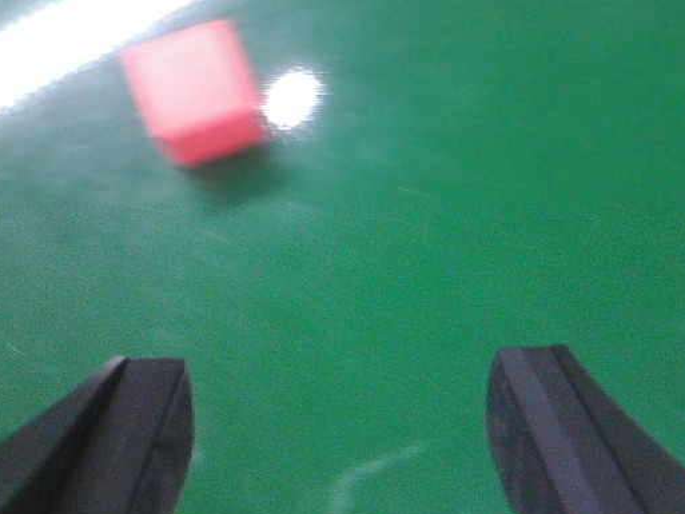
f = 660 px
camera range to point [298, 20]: 27 centimeters
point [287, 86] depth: 26 centimeters
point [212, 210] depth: 25 centimeters
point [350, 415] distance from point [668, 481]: 17 centimeters
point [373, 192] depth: 26 centimeters
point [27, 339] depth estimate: 25 centimeters
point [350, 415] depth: 25 centimeters
